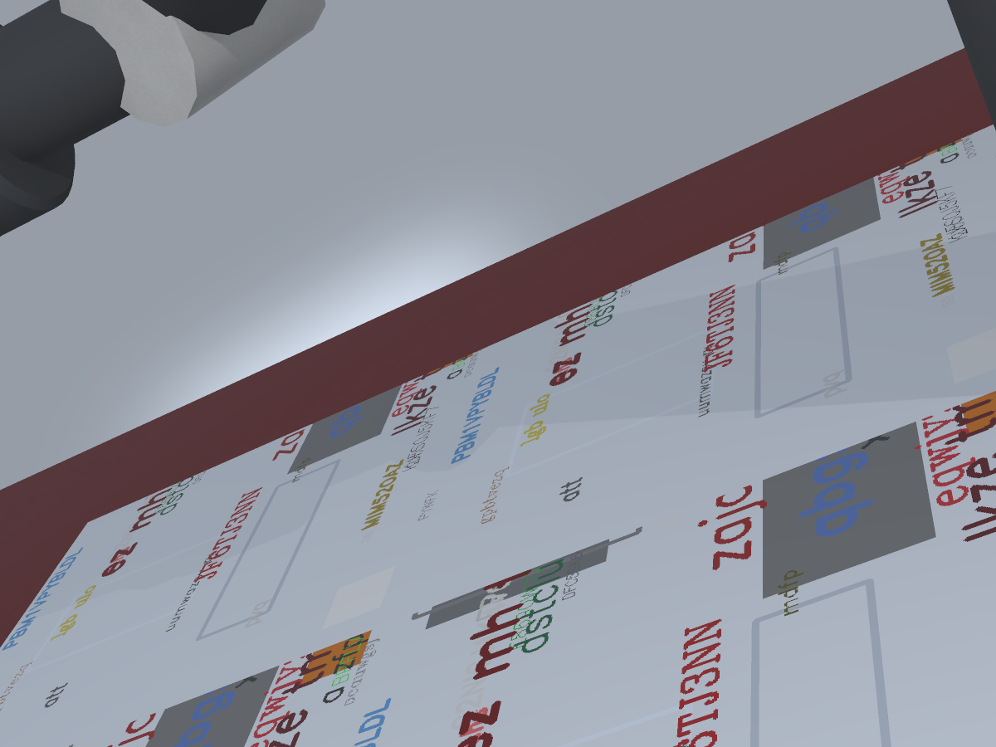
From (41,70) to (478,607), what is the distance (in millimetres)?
409

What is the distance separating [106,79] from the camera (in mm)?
470

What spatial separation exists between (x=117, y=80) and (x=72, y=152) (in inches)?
2.33

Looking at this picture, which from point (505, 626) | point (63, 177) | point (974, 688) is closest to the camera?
point (63, 177)

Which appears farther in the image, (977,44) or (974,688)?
(974,688)

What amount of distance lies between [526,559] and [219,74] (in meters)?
0.416

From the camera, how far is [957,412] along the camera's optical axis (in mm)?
732

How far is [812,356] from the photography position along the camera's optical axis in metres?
0.856

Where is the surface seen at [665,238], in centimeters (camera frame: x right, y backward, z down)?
(42.7, -415.3, -34.5)

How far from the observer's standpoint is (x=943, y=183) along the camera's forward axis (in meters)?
0.968

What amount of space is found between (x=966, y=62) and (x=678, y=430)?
3558mm

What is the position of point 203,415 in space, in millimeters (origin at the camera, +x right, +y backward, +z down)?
(-886, -4891, 126)

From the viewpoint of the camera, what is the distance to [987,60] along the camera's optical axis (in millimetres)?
172

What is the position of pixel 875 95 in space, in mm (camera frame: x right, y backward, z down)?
(995, -4284, -732)

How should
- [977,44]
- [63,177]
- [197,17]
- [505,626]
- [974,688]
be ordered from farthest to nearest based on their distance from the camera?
[505,626]
[974,688]
[63,177]
[197,17]
[977,44]

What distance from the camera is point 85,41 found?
466 millimetres

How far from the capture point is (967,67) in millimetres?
4109

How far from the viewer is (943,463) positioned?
0.701m

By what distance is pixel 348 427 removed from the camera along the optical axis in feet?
3.711

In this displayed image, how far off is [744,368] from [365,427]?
322 mm

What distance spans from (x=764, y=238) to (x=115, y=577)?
1.613ft

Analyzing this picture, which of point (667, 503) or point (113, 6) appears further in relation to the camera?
point (667, 503)
